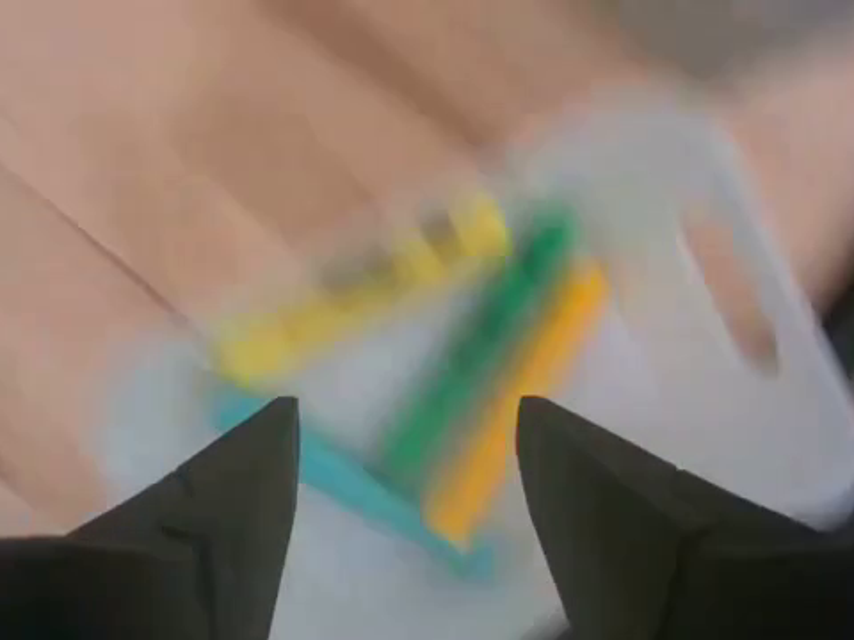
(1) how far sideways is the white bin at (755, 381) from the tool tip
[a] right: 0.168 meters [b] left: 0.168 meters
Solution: a
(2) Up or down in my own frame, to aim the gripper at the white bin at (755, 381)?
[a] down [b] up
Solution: a
